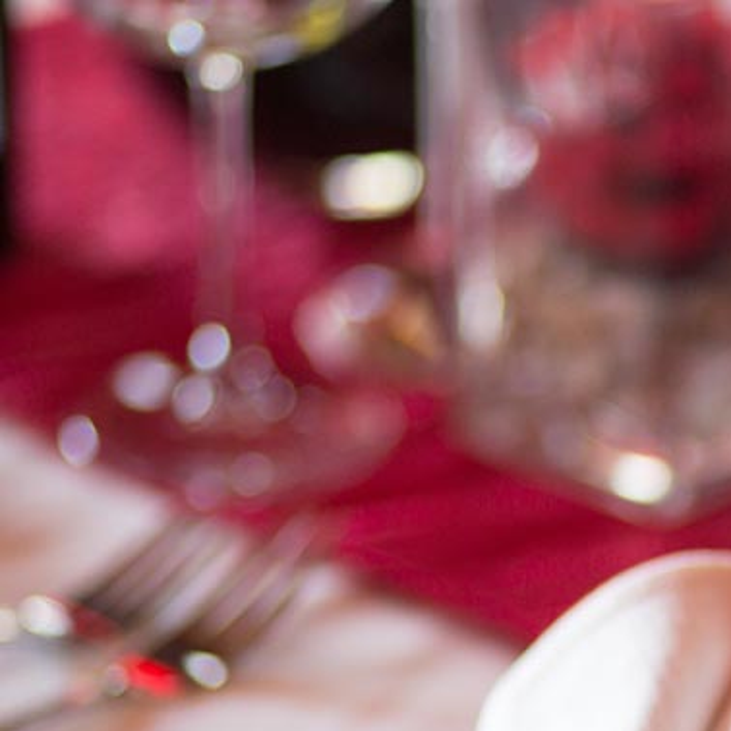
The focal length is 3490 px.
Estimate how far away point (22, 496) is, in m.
0.83
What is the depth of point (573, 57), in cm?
85.4
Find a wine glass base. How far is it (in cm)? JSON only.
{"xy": [229, 430], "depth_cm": 88.4}
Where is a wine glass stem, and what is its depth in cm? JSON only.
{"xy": [221, 182], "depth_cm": 88.0}
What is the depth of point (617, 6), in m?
0.85
